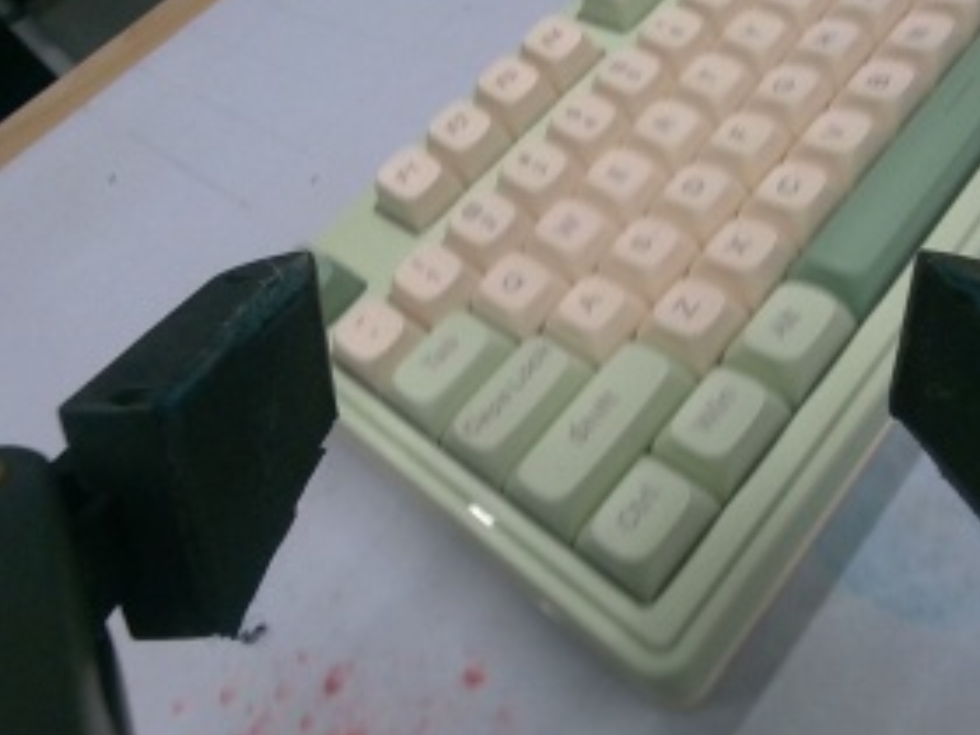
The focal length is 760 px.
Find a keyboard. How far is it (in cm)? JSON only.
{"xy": [803, 103], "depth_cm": 18.0}
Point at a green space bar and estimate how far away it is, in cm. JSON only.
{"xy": [855, 257], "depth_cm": 15.3}
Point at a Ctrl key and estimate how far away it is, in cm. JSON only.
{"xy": [652, 516], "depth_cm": 13.4}
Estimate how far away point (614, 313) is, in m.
0.160
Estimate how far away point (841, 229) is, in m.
0.158
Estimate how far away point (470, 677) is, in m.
0.156
